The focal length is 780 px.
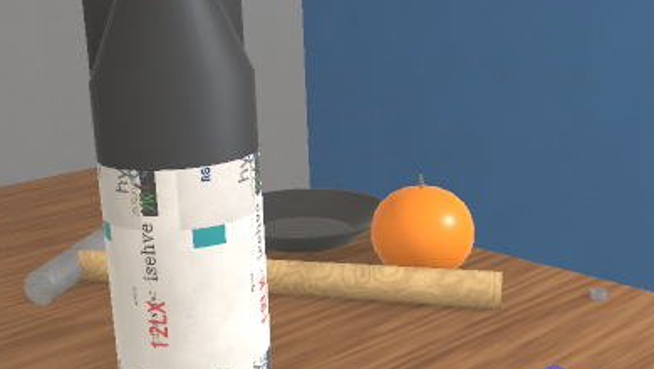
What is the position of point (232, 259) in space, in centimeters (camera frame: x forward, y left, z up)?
(34.5, 4.2, -3.3)

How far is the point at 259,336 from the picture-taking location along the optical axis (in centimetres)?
36.7

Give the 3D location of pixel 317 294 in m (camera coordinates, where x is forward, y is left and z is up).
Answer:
(0.573, 0.008, -0.079)

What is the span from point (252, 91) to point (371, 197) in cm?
42.1

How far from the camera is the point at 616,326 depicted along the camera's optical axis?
532 mm

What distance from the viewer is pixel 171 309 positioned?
0.340m

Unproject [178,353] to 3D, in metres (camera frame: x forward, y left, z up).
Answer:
(0.345, 0.066, -0.075)

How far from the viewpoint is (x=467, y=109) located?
1.096 meters

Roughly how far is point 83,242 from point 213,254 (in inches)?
13.10

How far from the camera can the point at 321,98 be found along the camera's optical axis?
1.290m

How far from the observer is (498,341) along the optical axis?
1.676ft

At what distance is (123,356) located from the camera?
361 millimetres

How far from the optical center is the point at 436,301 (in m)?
0.555

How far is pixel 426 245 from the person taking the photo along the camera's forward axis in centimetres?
58.0
